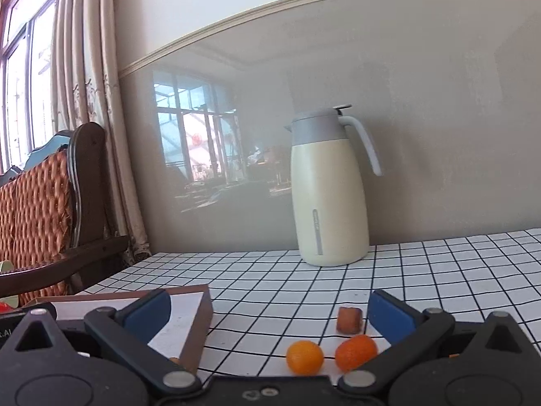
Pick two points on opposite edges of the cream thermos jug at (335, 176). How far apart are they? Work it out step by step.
Physical size ≈ 26.6 cm
Opposite edges: (330, 108), (343, 264)
Size in the image = sqrt((343 - 330)^2 + (264 - 108)^2) = 157 px
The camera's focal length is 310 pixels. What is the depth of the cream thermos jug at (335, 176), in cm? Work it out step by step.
Depth = focal length * physical size / size in the image = 310 * 26.6 / 157 = 52.5 cm
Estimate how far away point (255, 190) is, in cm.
69.6
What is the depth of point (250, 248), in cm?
73.0
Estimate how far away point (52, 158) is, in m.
0.729
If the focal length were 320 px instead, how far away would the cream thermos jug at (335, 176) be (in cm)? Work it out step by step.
Depth = focal length * physical size / size in the image = 320 * 26.6 / 157 = 54.2 cm
